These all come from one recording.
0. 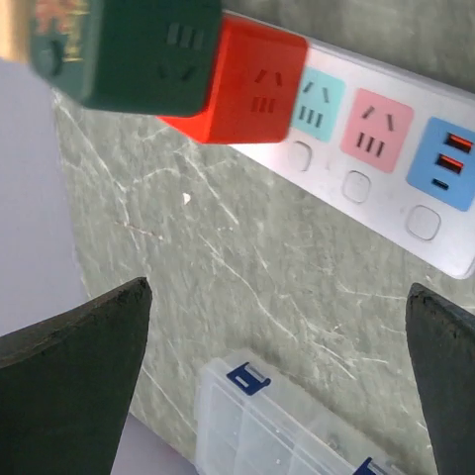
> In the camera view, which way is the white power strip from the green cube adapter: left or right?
Right
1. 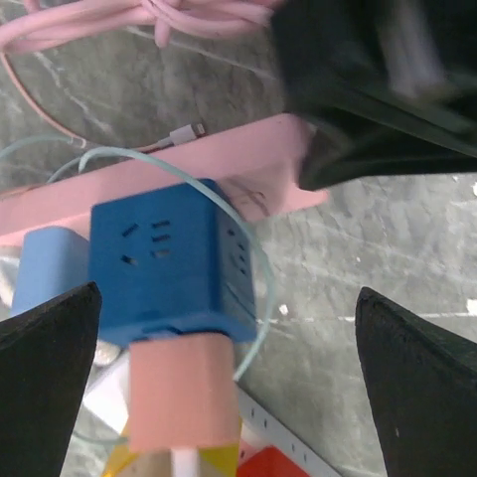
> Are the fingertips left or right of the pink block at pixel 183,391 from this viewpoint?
Right
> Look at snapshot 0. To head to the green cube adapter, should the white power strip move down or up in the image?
Up
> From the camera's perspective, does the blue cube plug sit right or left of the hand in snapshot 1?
Left
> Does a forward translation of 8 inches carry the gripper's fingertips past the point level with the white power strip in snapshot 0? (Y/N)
Y
